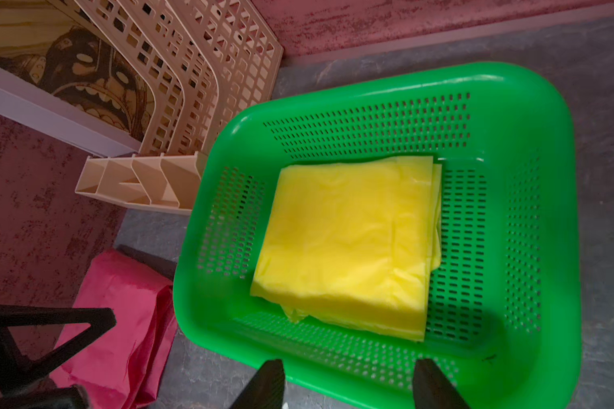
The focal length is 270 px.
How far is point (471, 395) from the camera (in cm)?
19.0
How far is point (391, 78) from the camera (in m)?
0.261
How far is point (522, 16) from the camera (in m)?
0.349
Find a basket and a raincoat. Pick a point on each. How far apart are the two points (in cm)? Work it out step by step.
Basket: at (547, 194), depth ≈ 18.7 cm
Raincoat: at (347, 245), depth ≈ 31.6 cm
Gap across the image ≈ 14.3 cm
Depth gap = 31.6 − 18.7 = 12.9 cm
Straight-line distance = √(gap across the image² + depth gap²) = √(14.3² + 12.9²) = 19.3 cm
